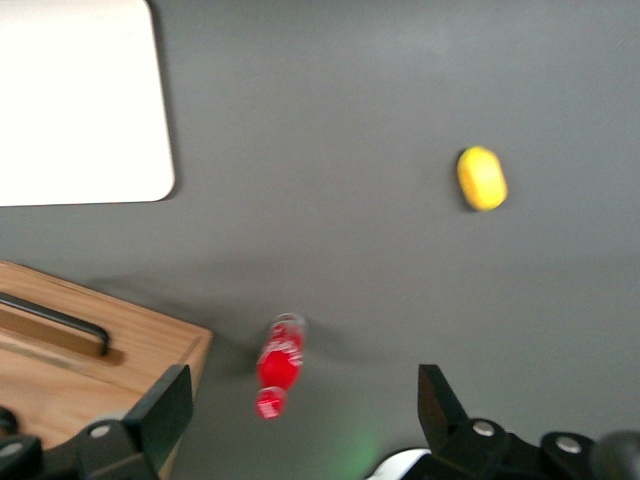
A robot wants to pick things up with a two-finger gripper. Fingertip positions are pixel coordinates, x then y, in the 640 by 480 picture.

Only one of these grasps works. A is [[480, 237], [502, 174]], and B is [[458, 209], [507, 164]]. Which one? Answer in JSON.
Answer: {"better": "B", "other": "slips"}

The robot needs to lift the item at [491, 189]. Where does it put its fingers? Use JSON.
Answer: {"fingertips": [[472, 211], [486, 144]]}

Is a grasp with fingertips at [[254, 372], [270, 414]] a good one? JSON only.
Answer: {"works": true}

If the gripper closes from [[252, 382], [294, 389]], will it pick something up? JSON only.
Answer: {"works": true}

